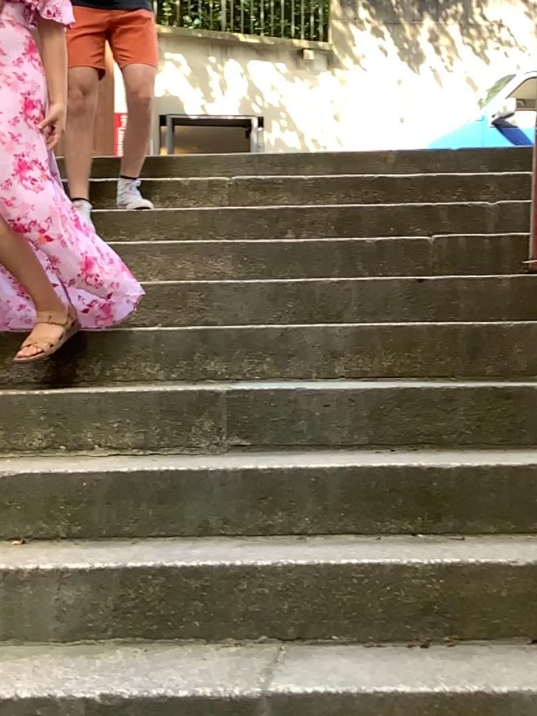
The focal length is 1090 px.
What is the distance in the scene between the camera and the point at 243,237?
4.23 m

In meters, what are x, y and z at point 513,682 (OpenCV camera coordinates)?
(0.44, 0.58, 1.95)

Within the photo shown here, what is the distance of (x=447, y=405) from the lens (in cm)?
299

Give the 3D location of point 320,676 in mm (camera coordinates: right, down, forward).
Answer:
(95, 575, 2011)

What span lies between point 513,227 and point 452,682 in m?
2.42

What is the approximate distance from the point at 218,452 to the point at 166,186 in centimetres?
206

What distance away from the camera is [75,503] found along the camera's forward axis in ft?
8.93

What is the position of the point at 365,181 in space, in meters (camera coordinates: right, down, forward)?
(0.42, -0.76, 4.62)

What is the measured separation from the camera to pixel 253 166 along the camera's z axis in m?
4.88

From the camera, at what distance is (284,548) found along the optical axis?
2.37m

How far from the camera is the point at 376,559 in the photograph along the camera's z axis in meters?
2.33

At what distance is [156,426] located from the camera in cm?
302

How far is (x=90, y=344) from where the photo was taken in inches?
136

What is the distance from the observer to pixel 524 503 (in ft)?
8.43
